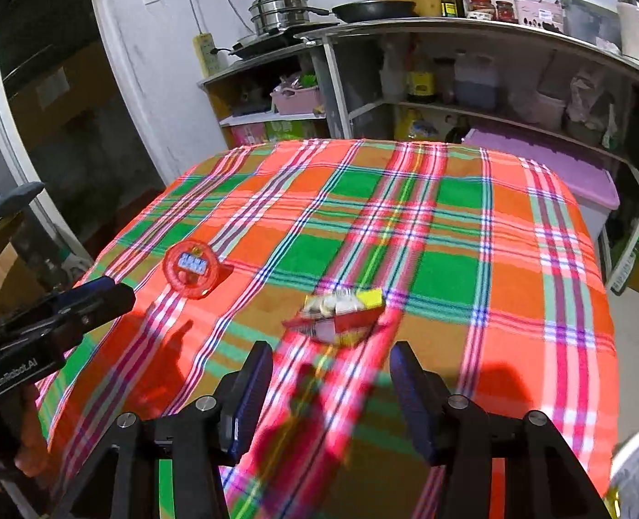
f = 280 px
### Which would the camera see as farther away: the surface at (237, 489) or the surface at (152, 131)? Return JSON.
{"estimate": "surface at (152, 131)"}

### Along the viewing direction, how far away is the surface at (372, 452) (cm)? Return JSON.
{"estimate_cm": 11.2}

### i need the depth for the surface at (527, 393)
Answer in cm. Return JSON.
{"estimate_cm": 10.6}

### At what distance from the camera does the surface at (536, 329) appear (cm)? Return JSON.
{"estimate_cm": 12.9}

### If I'm looking through this camera, how far away is the surface at (277, 481) (cm)? Return JSON.
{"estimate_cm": 10.9}

### Depth estimate for the surface at (336, 309), please. Answer in cm. Return JSON.
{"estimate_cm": 14.2}

